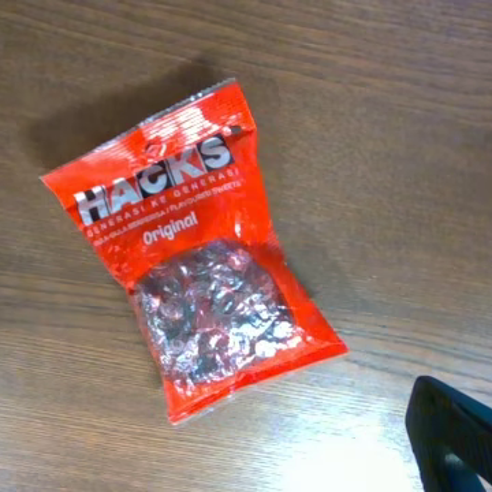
depth at the bag located at (194, 304): 236 millimeters
lateral gap to the bag located at (194, 304): Right: 2 millimeters
